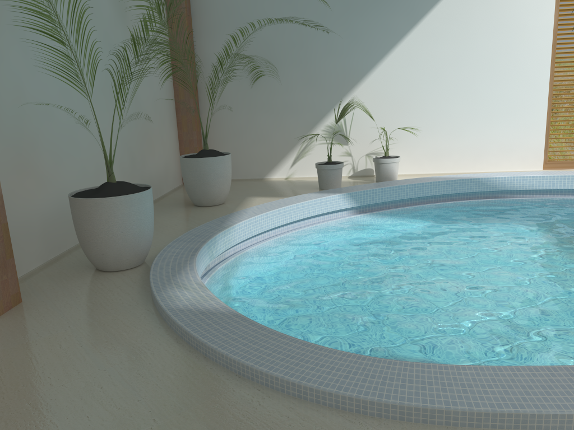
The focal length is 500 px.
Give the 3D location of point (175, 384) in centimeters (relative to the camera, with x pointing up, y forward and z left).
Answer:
(-82, 242, 54)

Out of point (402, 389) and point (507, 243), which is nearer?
point (402, 389)

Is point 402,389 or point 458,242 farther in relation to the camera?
point 458,242

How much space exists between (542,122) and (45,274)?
23.4 feet

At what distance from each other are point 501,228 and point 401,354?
3227 mm

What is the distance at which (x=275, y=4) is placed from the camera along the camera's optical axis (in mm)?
7603

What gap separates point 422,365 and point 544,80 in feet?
21.8

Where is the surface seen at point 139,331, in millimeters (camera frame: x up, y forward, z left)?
(-701, 2997, 887)

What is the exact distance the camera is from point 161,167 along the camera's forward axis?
7166mm

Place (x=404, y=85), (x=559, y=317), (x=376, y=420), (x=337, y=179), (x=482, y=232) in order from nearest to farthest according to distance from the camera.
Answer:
(x=376, y=420)
(x=559, y=317)
(x=482, y=232)
(x=337, y=179)
(x=404, y=85)

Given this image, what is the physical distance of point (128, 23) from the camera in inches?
242

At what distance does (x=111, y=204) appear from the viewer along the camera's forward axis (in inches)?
151

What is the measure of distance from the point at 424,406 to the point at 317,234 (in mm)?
3848

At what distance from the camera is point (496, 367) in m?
2.29

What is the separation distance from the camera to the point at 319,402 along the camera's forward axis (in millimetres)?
2202

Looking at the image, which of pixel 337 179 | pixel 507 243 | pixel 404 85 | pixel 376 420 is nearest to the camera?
pixel 376 420

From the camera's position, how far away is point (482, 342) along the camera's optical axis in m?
3.18

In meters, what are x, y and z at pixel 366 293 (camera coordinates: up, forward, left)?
(-0.64, 4.05, -0.65)

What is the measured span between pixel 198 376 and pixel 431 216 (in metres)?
4.63

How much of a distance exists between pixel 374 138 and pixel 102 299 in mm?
5483

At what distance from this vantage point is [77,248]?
4.80m

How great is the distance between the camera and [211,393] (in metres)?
2.32

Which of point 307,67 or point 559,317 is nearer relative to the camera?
point 559,317
